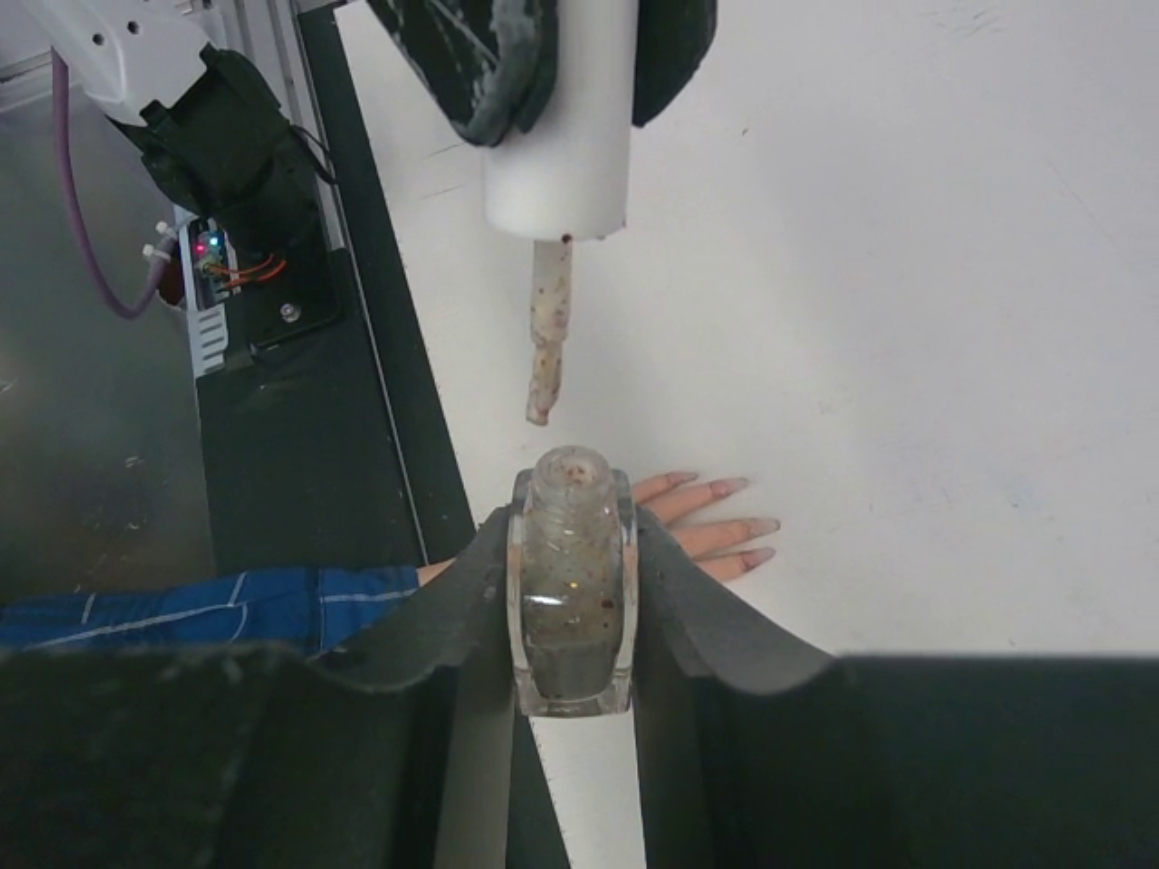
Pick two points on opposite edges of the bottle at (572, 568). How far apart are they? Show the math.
Real size ≈ 4.6 cm
Edge pixels: (572, 448), (572, 716)
Size in pixels = 716 − 448 = 268 px
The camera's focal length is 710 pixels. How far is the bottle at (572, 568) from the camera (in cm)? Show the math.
Depth = focal length × real size ÷ size in pixels = 710 × 4.6 ÷ 268 = 12.2 cm
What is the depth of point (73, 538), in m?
0.47
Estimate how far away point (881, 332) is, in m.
0.45
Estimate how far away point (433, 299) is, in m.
0.50
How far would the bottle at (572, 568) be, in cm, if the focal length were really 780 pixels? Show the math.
Depth = focal length × real size ÷ size in pixels = 780 × 4.6 ÷ 268 = 13.4 cm
